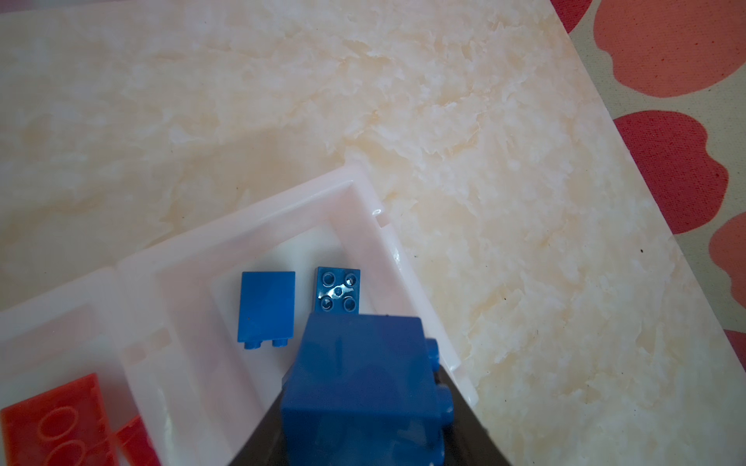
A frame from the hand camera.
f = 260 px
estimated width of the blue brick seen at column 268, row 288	3.1 cm
